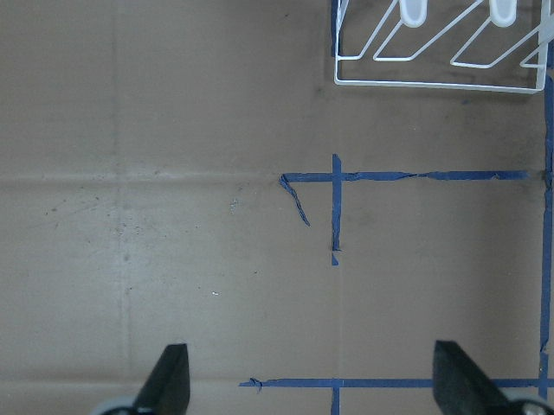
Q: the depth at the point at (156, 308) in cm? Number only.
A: 46.9
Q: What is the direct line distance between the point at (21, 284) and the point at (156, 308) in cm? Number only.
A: 16.3
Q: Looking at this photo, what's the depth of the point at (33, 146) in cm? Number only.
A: 46.5
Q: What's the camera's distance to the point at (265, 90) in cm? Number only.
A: 45.5
